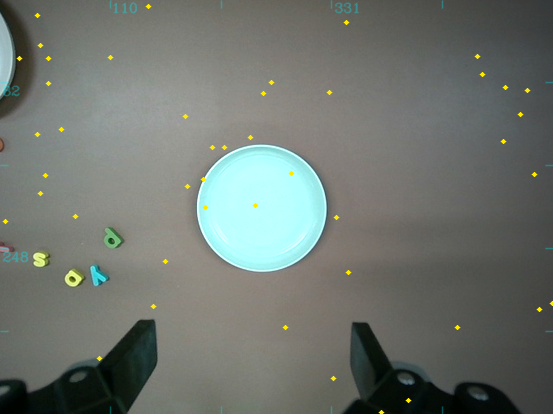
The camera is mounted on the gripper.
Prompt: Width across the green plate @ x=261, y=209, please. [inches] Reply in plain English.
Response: The span of the green plate @ x=261, y=209 from edge to edge is 7.9 inches.

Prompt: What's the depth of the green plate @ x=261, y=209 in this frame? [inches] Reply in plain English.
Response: Looking through the camera, the green plate @ x=261, y=209 is about 20.9 inches away.

